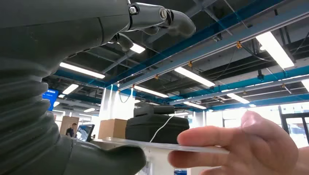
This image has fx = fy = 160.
Camera distance of point x=178, y=131?
[A] 123.7 centimetres
[B] 61.7 centimetres
-> B
